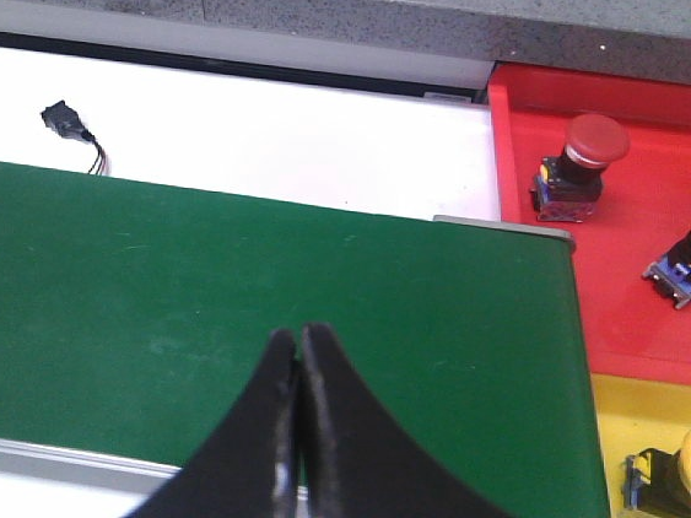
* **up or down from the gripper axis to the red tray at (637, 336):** Down.
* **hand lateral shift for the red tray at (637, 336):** Right 20.3 centimeters.
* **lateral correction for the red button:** Right.
